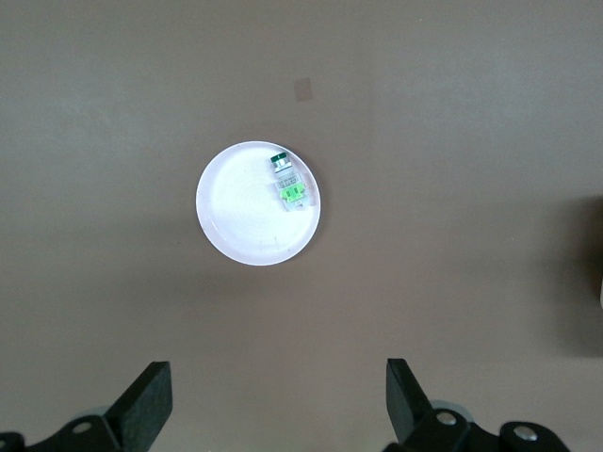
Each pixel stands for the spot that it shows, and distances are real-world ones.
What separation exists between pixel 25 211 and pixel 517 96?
29.97 inches

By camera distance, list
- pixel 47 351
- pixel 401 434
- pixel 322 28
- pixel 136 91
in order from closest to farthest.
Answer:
pixel 401 434, pixel 322 28, pixel 136 91, pixel 47 351

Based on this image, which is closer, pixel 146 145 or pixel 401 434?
pixel 401 434

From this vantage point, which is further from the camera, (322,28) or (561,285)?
(561,285)

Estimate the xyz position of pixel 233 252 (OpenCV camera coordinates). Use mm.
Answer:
(-110, 35, 564)

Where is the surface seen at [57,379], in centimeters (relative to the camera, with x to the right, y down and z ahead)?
(-43.7, 26.5, 63.9)

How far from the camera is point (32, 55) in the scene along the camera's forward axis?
53.2 centimetres

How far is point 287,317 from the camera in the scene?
0.588 meters

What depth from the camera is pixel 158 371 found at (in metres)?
0.138

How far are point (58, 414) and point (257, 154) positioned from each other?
1.947 feet

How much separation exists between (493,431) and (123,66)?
820 millimetres

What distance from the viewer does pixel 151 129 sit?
54.1cm

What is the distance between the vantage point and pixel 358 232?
55.2 centimetres

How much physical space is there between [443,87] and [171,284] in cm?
50.7

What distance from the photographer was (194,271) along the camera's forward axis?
582 mm

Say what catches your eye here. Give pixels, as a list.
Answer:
- green-and-clear component (287, 181)

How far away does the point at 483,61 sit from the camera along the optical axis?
49.5 cm

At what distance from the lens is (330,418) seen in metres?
0.620
